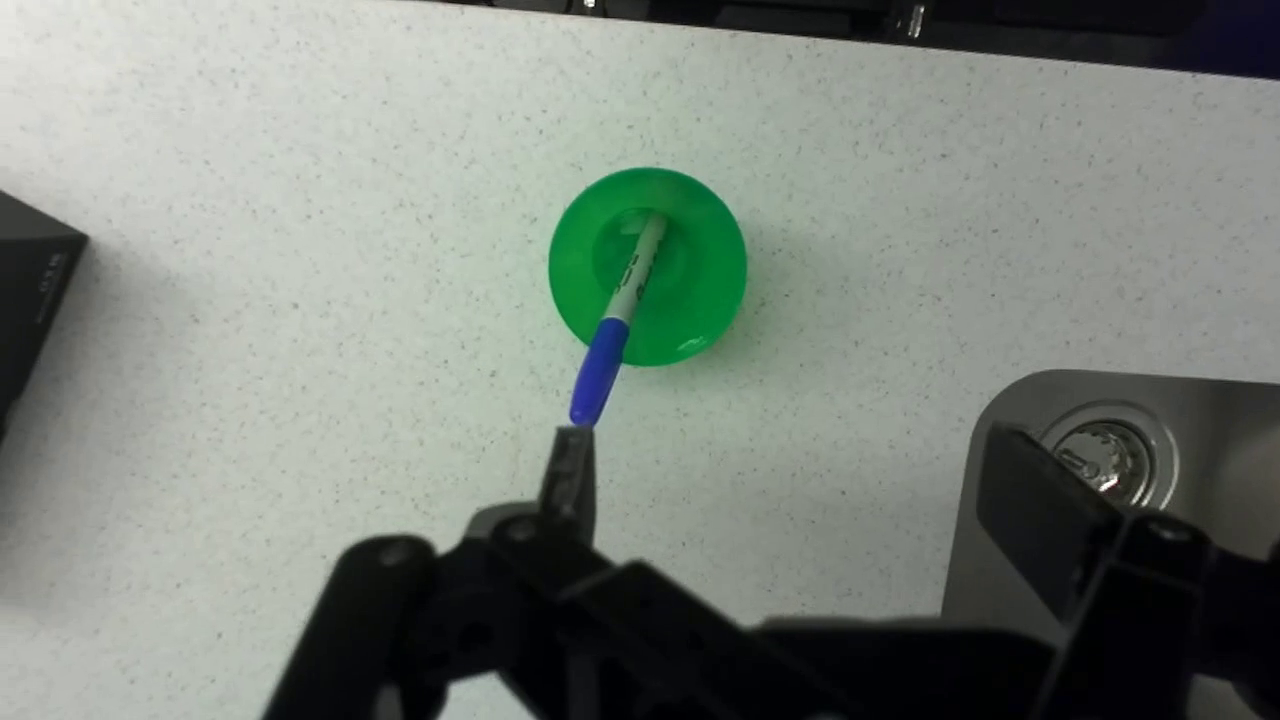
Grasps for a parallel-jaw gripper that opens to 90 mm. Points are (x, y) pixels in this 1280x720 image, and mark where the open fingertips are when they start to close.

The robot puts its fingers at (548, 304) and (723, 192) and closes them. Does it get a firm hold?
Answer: Yes

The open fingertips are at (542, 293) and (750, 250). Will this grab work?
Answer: Yes

